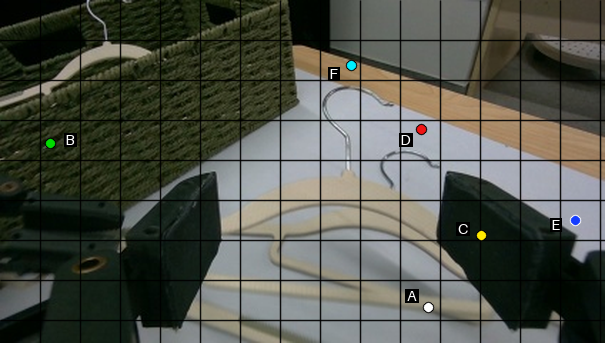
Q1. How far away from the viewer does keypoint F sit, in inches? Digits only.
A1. 19.3

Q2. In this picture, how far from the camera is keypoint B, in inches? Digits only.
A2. 8.9

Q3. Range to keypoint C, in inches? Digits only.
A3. 3.3

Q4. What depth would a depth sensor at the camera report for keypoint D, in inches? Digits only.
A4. 12.9

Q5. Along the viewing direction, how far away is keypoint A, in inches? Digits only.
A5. 7.8

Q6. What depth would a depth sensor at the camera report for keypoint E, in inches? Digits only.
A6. 9.1

